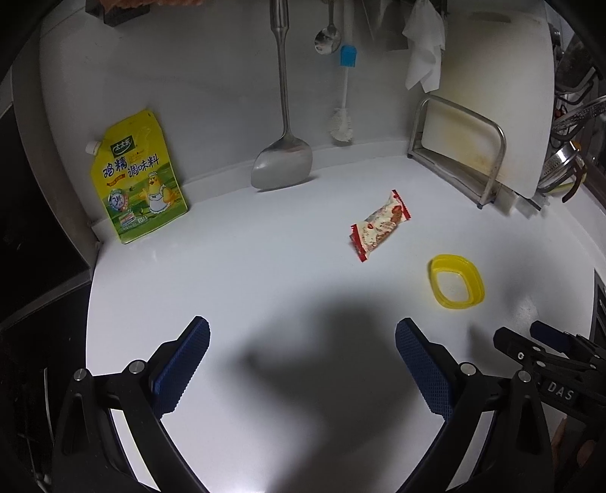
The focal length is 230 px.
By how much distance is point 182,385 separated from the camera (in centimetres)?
7.3

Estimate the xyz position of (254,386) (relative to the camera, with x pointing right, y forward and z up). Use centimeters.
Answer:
(-4.1, 17.2, -11.3)

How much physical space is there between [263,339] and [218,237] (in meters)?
0.157

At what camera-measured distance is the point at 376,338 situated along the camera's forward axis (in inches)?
7.95

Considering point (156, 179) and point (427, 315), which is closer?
point (427, 315)

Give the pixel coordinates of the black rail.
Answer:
(121, 13)

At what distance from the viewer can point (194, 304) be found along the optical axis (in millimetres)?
226

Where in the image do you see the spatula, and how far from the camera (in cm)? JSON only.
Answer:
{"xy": [282, 76], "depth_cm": 22.0}

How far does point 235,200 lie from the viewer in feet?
1.160

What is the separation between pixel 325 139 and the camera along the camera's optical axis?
38.5 centimetres

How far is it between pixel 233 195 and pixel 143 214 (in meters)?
0.152

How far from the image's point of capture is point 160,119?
24.1 cm

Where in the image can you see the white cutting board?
(492, 76)

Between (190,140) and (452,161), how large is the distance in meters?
0.509

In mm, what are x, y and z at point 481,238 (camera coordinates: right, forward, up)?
(290, 295, 25)

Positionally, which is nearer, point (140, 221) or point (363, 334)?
point (363, 334)

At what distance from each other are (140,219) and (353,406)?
14.25 inches

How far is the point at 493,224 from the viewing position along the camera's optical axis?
321 millimetres

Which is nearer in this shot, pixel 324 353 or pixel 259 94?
pixel 324 353

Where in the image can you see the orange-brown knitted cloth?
[148,3]

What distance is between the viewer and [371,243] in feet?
0.857
